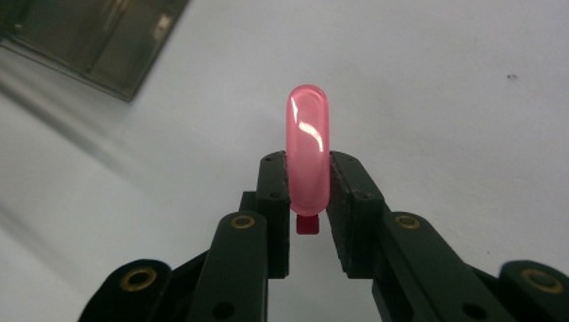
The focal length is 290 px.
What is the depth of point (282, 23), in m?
0.16
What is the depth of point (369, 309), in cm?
14.0
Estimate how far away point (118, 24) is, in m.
0.14
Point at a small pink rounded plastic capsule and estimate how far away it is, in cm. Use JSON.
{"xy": [306, 103], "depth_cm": 8.7}
